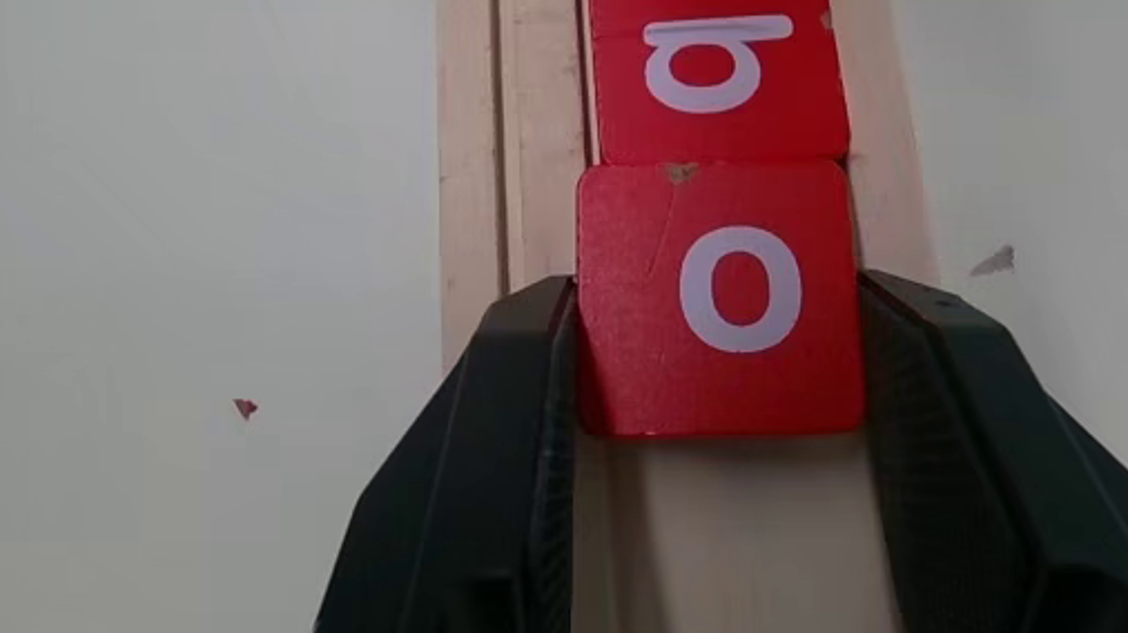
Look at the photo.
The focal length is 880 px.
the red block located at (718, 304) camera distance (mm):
86
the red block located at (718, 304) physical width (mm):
27
